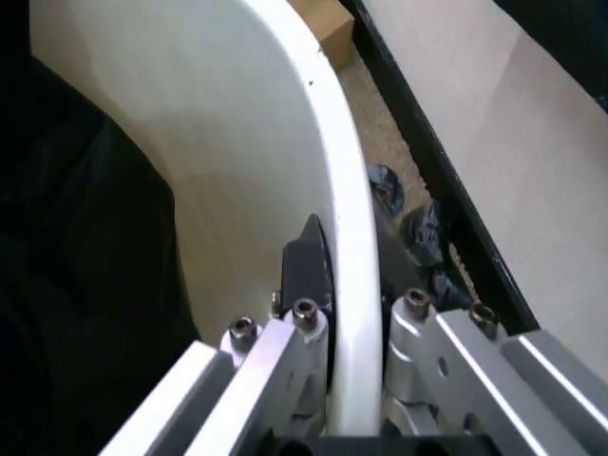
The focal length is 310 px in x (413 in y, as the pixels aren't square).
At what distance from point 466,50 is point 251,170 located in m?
0.227

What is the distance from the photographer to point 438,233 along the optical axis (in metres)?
0.355

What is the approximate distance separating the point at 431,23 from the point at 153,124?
0.905 feet

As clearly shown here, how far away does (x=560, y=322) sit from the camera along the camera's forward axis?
0.244 metres

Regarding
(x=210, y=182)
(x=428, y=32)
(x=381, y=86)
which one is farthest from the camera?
(x=381, y=86)

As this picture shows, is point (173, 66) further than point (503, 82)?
No

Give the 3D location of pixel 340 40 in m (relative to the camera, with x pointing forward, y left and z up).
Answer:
(0.428, -0.056, 0.198)

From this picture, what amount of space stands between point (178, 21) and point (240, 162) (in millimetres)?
56

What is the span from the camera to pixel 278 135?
13.6 centimetres

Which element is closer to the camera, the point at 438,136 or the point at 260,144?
the point at 260,144

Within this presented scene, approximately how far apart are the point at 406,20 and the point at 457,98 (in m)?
0.101

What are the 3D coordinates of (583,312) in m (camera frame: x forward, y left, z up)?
(0.223, -0.208, -0.045)

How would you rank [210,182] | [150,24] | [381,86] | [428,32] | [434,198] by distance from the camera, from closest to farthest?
[150,24]
[210,182]
[428,32]
[434,198]
[381,86]

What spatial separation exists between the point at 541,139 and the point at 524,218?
2.10 inches

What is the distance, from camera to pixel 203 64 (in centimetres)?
14.5

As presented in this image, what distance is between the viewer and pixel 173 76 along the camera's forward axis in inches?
6.10

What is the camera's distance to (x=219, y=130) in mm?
162

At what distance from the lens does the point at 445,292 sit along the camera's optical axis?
335mm

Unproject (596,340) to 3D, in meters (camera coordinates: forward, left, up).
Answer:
(0.220, -0.213, -0.060)

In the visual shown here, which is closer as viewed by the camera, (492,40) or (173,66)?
(173,66)

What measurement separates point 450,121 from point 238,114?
0.251 m

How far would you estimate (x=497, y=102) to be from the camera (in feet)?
0.834

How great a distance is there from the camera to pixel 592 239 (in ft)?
0.676
